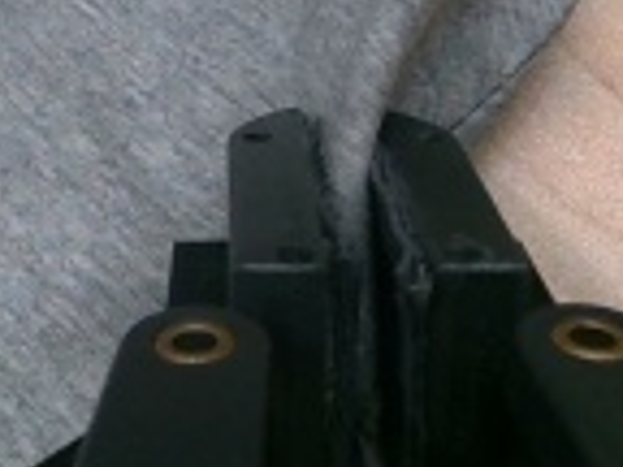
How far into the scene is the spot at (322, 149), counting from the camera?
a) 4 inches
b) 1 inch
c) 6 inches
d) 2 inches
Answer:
a)
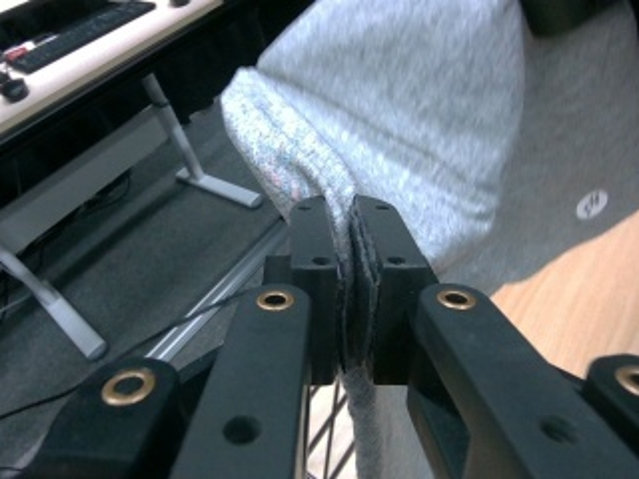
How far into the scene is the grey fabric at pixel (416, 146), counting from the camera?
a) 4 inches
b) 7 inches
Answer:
b)
